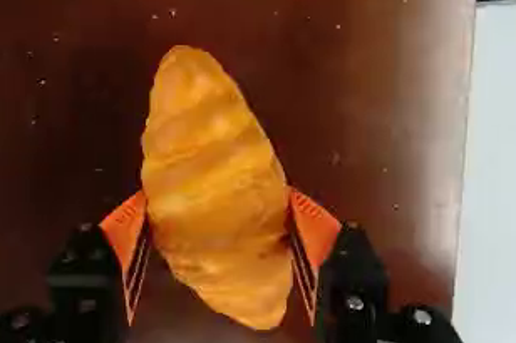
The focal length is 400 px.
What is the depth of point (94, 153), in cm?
23.1
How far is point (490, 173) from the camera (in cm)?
104.3
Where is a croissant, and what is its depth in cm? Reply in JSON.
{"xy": [215, 188], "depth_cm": 16.2}
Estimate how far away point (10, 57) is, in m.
0.214
